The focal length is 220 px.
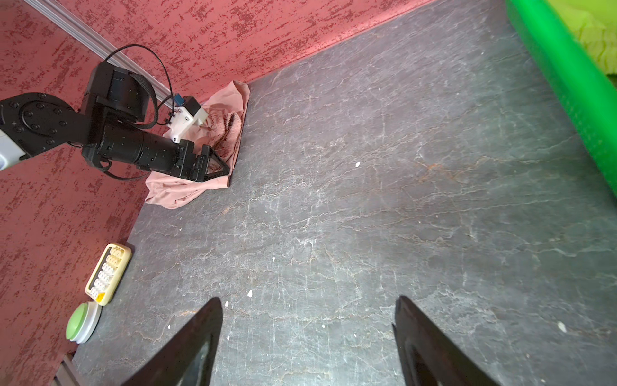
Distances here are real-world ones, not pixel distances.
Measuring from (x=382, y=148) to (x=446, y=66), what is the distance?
0.140 metres

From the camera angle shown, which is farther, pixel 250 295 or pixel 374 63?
pixel 374 63

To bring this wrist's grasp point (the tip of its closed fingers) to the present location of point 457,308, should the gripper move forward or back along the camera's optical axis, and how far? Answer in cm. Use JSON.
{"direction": "forward", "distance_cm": 10.7}

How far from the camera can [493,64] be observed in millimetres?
271

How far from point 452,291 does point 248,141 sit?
17.10 inches

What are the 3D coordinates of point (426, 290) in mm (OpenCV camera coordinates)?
(123, 97, 219)

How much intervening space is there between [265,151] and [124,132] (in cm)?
22.5

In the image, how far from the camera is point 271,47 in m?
0.535

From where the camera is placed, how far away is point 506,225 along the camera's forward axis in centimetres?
20.6

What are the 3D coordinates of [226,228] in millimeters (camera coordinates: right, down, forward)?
(-149, 73, 414)

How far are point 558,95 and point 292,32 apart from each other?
18.22 inches

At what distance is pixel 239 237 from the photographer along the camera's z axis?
0.385 meters

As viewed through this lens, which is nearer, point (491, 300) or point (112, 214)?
point (491, 300)

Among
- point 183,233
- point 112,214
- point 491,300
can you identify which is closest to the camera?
point 491,300

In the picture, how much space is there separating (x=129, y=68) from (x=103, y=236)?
0.476 m

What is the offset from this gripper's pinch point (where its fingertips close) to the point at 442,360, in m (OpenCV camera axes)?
(0.041, -0.004, -0.032)

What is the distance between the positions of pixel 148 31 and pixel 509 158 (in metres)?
0.782

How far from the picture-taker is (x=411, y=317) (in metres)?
0.080

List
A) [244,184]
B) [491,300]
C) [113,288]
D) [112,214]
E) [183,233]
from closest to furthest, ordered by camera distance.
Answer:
[491,300] < [244,184] < [183,233] < [113,288] < [112,214]

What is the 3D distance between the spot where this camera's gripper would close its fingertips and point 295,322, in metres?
0.212

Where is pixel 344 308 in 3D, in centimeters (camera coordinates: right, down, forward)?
(4.6, 13.2, 25.2)

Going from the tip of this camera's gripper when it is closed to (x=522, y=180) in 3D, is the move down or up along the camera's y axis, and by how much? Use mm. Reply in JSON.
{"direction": "up", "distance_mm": 57}

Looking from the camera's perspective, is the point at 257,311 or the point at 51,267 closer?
the point at 257,311

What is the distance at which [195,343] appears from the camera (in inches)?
2.89

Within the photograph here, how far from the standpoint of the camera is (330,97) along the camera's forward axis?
40.6 cm

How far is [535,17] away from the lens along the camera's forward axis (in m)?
0.168

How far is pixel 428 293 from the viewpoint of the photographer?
21.7 centimetres
